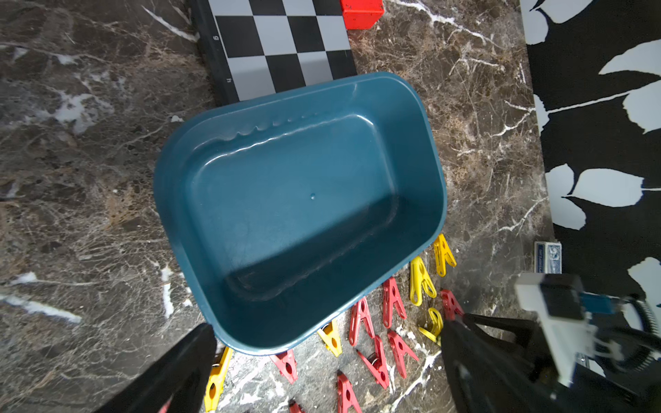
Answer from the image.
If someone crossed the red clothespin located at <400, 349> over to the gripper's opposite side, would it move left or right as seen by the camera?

left

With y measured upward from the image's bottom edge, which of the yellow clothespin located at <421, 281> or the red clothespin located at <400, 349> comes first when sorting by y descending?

the yellow clothespin

